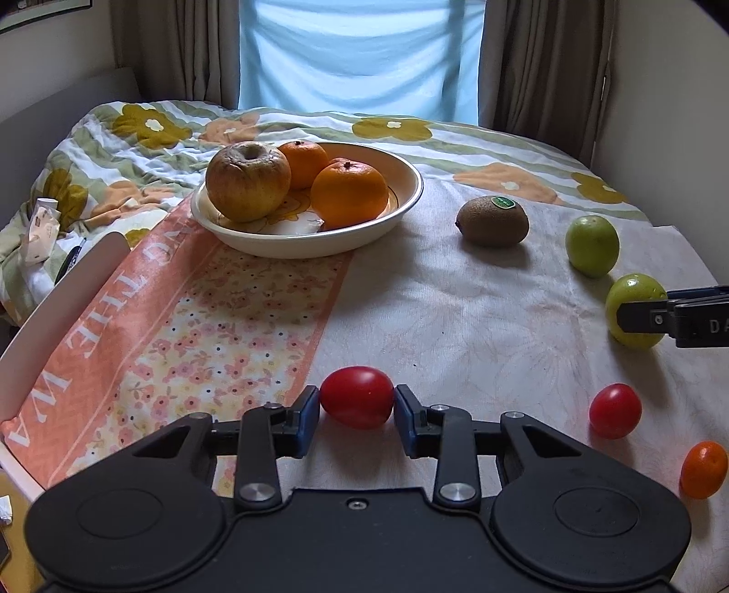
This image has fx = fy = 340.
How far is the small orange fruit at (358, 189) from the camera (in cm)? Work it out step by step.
Real span: about 5.8 cm
Opposite edges: (310, 202), (386, 183)
Span in pixels = sqrt((386 - 310)^2 + (202 - 183)^2) = 78 px
Depth = focal length * real span / span in pixels = 340 * 5.8 / 78 = 25.3 cm
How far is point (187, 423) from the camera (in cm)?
8.9
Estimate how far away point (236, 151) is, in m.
0.238
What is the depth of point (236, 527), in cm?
5.1
